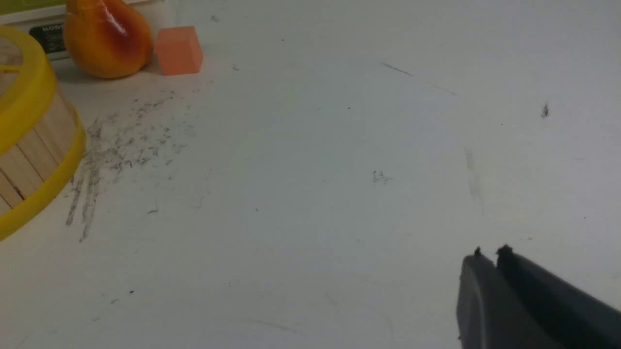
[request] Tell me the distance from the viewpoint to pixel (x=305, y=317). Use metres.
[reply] About 0.246 m
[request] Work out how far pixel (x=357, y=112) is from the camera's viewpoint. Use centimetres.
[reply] About 37.8 cm
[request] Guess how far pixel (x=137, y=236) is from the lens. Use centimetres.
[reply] About 30.3 cm
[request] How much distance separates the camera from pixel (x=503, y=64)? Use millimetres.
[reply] About 405 mm
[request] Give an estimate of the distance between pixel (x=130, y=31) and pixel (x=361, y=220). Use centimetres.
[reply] About 30.7 cm
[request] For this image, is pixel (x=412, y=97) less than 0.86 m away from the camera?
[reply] Yes
